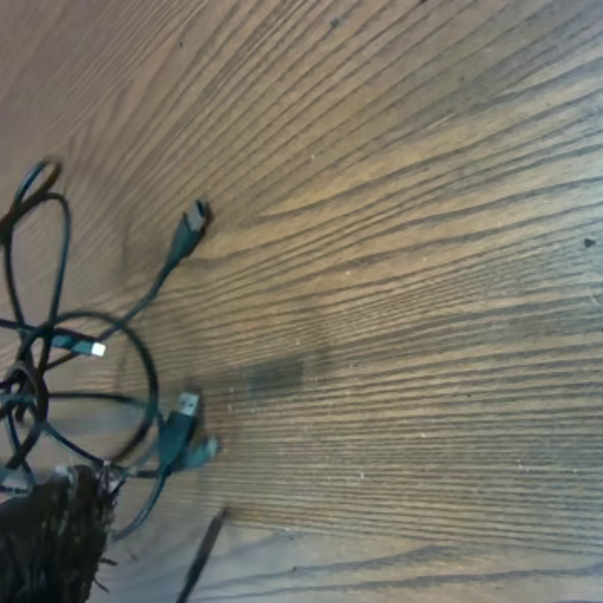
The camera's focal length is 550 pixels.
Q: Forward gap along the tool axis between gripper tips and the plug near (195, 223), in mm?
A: 226 mm.
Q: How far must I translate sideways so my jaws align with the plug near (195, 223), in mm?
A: Left 110 mm.
